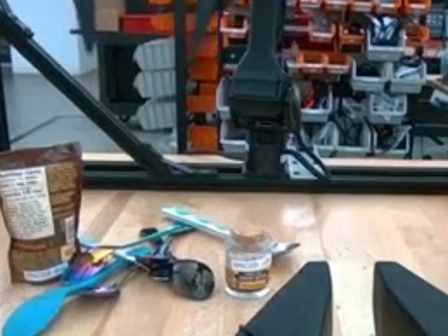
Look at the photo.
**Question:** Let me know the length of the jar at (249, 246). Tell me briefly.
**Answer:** Somewhere around 5.5cm.

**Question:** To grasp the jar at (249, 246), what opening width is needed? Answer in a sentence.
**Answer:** I'd estimate 3.9cm.

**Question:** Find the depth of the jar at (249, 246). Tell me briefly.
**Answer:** 48.3cm, roughly.

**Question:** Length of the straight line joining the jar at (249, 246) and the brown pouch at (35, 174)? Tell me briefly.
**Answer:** Roughly 18.9cm.

